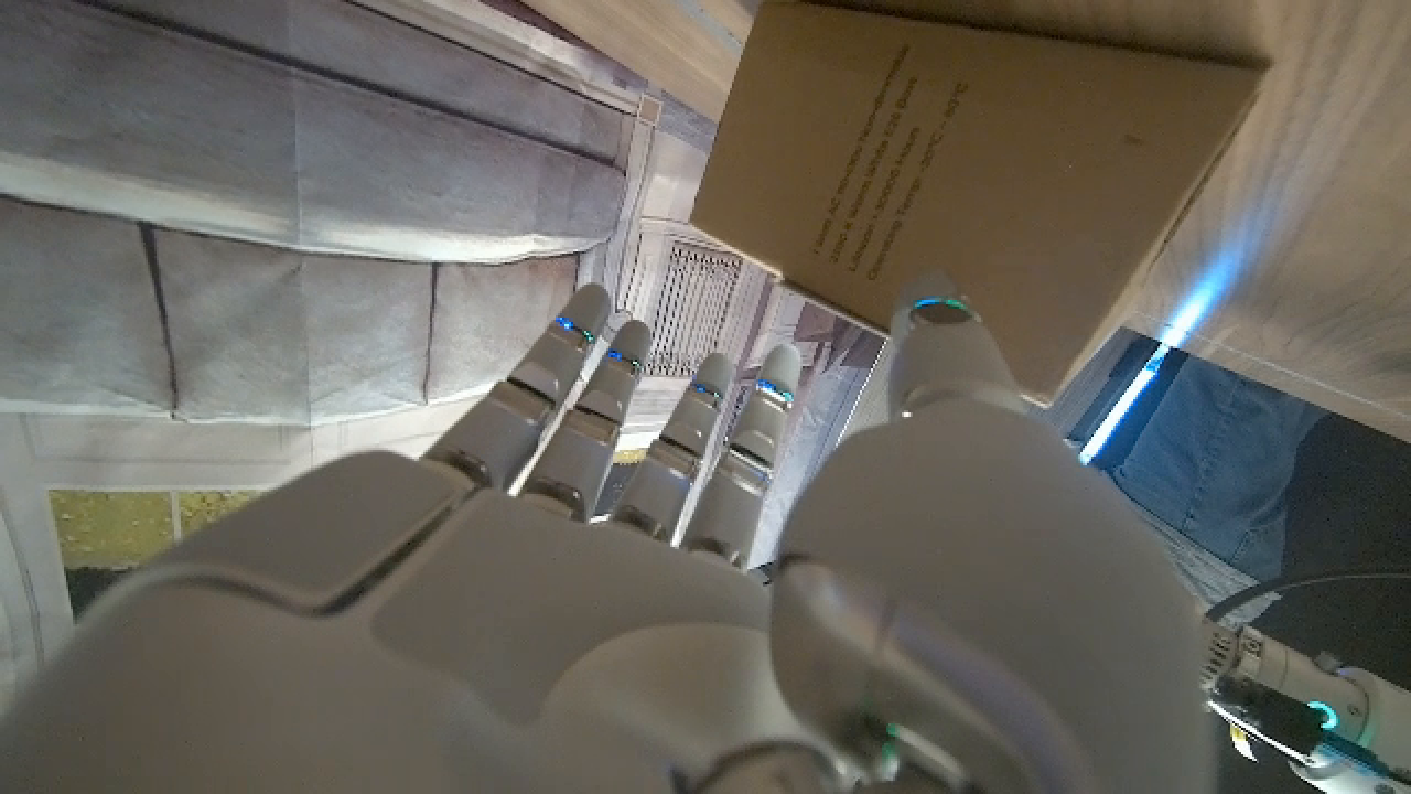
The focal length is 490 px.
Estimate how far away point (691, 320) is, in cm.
73.9
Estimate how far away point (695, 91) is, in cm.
48.2
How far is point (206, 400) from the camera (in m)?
0.412
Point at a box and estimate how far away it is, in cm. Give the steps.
Pixel: (971, 186)
Edges: (743, 54), (1164, 242)
Span in pixels = sqrt((1164 - 743)**2 + (242 - 54)**2) = 461 px
Physical span ~ 15.1 cm
Distance from the camera = focal length * physical span / span in pixels = 490 * 15.1 / 461 = 16.0 cm
